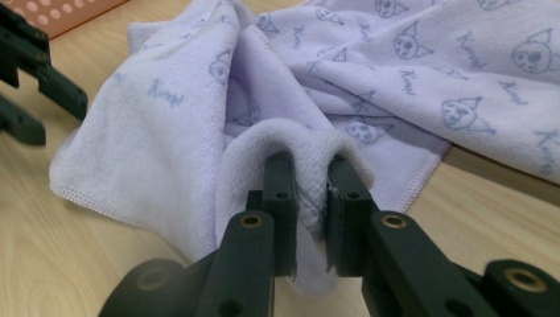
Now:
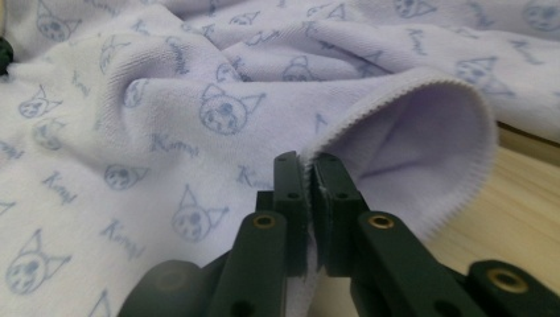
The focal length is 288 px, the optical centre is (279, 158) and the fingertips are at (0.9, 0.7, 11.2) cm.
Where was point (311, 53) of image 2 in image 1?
[314, 88]
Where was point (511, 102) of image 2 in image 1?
[494, 139]
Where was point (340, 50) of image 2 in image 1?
[339, 88]
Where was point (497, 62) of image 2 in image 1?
[482, 102]
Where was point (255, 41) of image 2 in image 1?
[269, 74]
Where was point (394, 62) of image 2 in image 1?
[385, 101]
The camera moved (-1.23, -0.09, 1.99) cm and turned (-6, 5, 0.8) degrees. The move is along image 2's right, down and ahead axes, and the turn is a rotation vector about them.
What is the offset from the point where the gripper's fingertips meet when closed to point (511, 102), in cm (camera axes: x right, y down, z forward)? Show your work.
Same point in image 1: (494, 139)
Lens distortion: small
Corrected for the turn = (494, 139) rotated by (6, -5, -0.8) degrees = (459, 108)
Disparity in x = 459 - 511 = -52 px
Pixels from centre = 459 - 279 = 180 px
Depth = (focal length * move right - pixels from centre * move ahead) / disparity = (288 * (-1.23) - 180 * 1.99) / (-52) = (-354.24 - 358.2) / (-52) = -712.44 / (-52) = 13.7 cm
Right of the camera ~ 11.2 cm
Down from the camera ~ -2.7 cm
Offset = (right, down, depth) - fingertips = (11.2, -2.7, 13.7) - (0.9, 0.7, 11.2) = (10.3, -3.4, 2.5) cm
Would closing now pinch that exact spot? no
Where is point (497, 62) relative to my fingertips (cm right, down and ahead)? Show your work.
Same point in image 1: (482, 102)
Lens distortion: small
Corrected for the turn = (482, 102) rotated by (6, -5, -0.8) degrees = (450, 71)
Disparity in x = 450 - 497 = -47 px
Pixels from centre = 450 - 279 = 171 px
Depth = (focal length * move right - pixels from centre * move ahead) / disparity = (288 * (-1.23) - 171 * 1.99) / (-47) = (-354.24 - 340.29) / (-47) = -694.53 / (-47) = 14.8 cm
Right of the camera = (x - centre x) * depth / focal length = (497 - 279) * 14.8 / 288 = 11.2 cm
Down from the camera = (y - centre y) * depth / focal length = (62 - 158) * 14.8 / 288 = -4.9 cm
Offset = (right, down, depth) - fingertips = (11.2, -4.9, 14.8) - (0.9, 0.7, 11.2) = (10.3, -5.6, 3.6) cm
Would closing now pinch that exact spot? no
